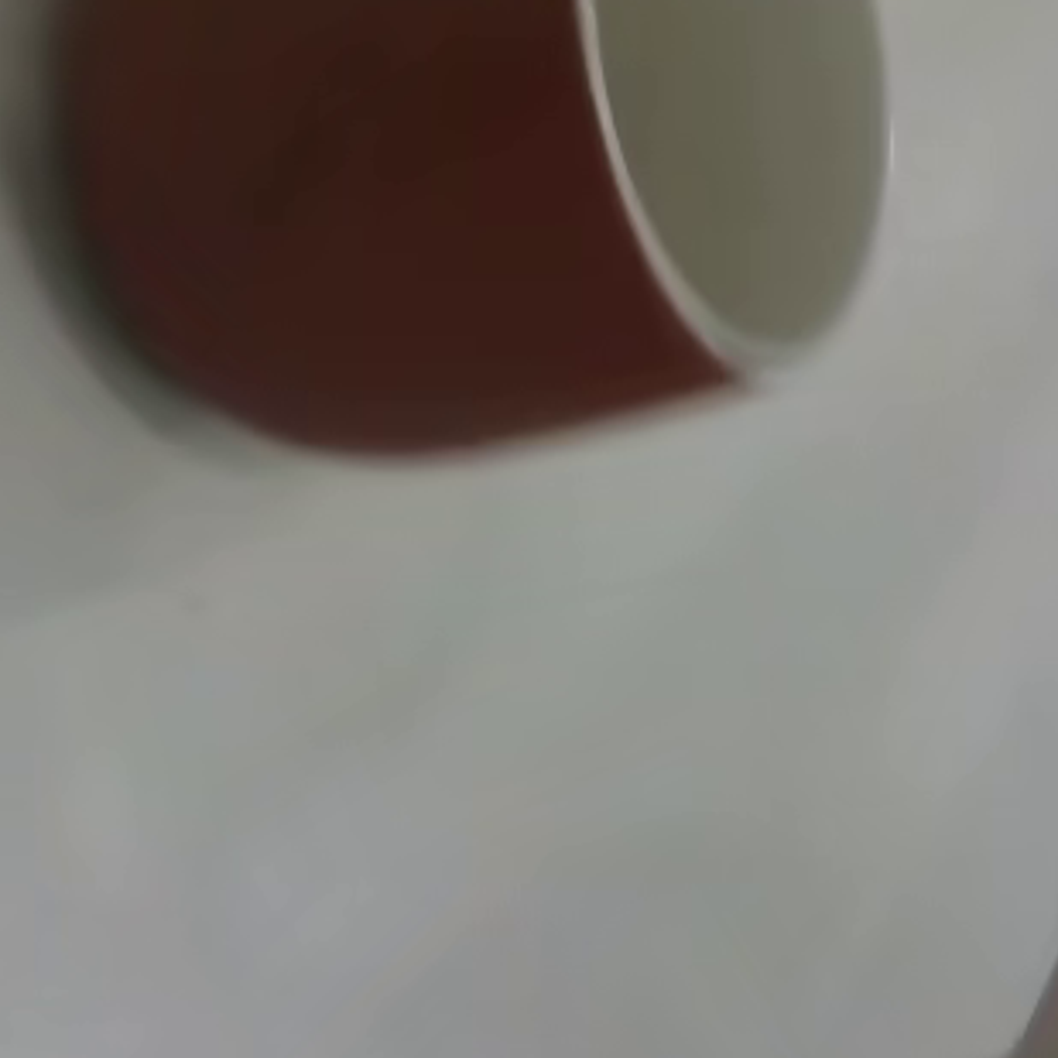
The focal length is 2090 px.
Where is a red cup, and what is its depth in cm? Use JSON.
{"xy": [467, 97], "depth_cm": 23.7}
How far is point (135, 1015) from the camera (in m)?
0.297
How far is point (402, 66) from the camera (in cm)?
24.0
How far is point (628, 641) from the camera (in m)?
0.399
